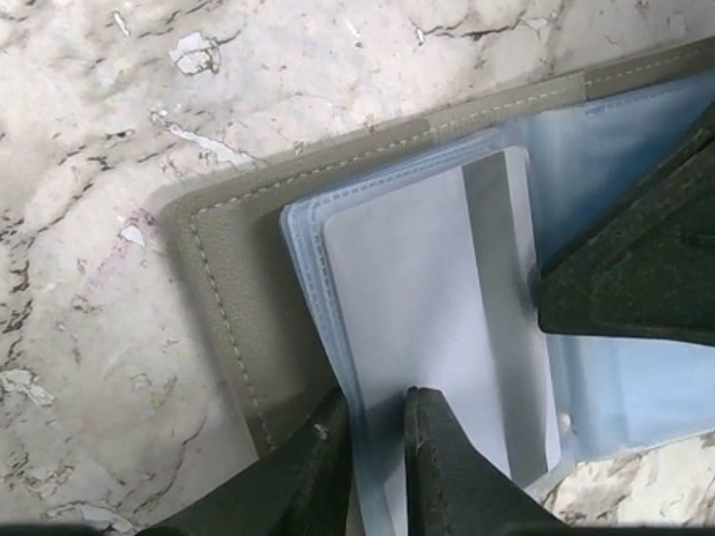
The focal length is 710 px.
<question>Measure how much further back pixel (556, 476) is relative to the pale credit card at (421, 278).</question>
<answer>3.6 cm.</answer>
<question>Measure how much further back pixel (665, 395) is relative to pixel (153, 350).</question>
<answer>4.3 cm.</answer>
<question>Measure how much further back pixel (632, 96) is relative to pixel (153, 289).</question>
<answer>3.0 cm.</answer>
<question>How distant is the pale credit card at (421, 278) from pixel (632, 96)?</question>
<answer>7.2 cm.</answer>
